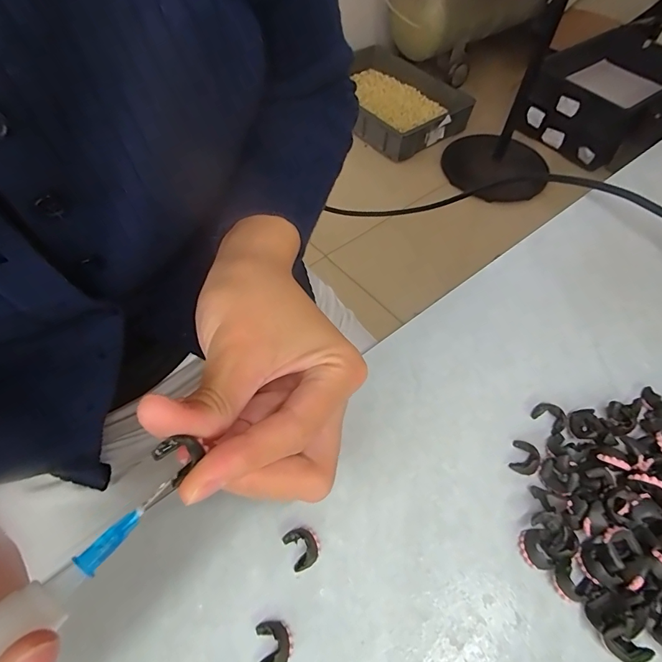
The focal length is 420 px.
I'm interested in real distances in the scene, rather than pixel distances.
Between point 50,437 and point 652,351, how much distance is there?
0.353 meters

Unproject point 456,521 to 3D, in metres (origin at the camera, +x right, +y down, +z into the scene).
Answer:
(0.058, 0.087, 0.191)

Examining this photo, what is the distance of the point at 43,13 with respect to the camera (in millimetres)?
135

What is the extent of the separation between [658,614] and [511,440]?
0.083 metres

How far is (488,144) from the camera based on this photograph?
1.563m

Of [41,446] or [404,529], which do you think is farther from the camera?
[41,446]

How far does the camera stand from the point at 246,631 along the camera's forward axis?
0.551ft

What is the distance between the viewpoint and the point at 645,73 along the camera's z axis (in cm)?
169.8

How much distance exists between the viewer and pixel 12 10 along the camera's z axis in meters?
0.129

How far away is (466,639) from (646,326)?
0.666 feet

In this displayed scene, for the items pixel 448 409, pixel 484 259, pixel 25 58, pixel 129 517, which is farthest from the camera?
pixel 484 259

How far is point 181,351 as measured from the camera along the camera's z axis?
0.305 meters

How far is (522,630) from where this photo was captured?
0.169 m

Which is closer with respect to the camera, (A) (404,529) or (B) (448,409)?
(A) (404,529)

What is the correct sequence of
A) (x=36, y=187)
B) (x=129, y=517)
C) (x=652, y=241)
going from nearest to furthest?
(x=129, y=517) < (x=36, y=187) < (x=652, y=241)

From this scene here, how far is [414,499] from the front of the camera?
196 mm

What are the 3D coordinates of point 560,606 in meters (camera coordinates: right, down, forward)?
(0.095, 0.114, 0.173)

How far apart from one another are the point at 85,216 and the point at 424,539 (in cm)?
20.9

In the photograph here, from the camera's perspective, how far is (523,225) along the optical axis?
1.477 m

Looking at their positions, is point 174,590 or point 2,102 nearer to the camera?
point 2,102

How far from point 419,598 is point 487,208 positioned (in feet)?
5.109

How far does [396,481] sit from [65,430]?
196 mm

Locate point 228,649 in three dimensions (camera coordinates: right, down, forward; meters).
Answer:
(-0.041, 0.126, 0.165)
